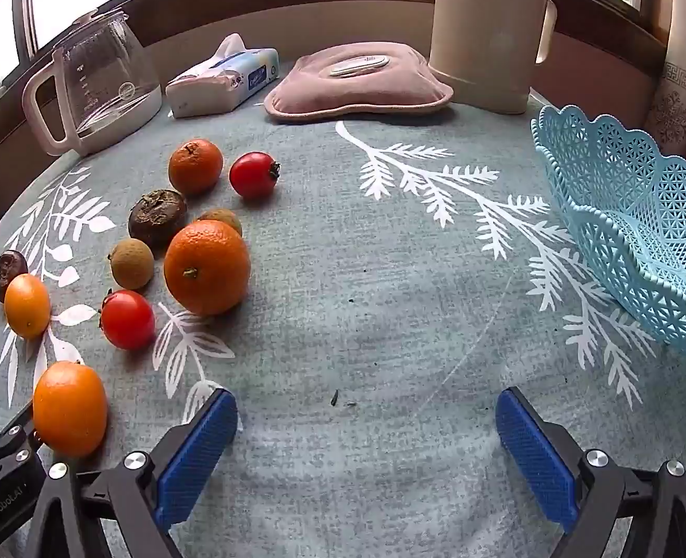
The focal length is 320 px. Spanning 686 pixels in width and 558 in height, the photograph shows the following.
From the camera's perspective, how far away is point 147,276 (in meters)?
0.147

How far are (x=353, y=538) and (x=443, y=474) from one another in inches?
1.47

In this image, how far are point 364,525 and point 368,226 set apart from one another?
0.441 ft

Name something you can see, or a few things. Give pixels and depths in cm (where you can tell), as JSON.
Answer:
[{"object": "blue basket", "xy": [681, 252]}, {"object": "table", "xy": [368, 300], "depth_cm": 13.5}]

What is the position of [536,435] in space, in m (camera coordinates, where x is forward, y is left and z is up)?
(0.069, -0.053, -0.043)

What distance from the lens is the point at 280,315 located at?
0.133 meters

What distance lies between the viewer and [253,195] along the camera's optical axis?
0.185m

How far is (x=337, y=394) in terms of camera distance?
0.363 feet

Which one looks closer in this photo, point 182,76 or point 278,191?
point 278,191

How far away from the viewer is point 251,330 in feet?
0.424

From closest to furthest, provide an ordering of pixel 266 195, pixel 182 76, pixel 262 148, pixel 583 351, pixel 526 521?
1. pixel 526 521
2. pixel 583 351
3. pixel 266 195
4. pixel 262 148
5. pixel 182 76

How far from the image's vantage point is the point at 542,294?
0.131 m

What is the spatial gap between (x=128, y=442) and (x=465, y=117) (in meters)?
0.328

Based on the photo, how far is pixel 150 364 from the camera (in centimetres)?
12.1

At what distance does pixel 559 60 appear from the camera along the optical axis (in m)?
0.429

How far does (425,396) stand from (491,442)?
3.0 centimetres

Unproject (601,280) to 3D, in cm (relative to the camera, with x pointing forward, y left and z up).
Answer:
(11.8, -12.4, 0.2)

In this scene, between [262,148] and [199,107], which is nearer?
[262,148]
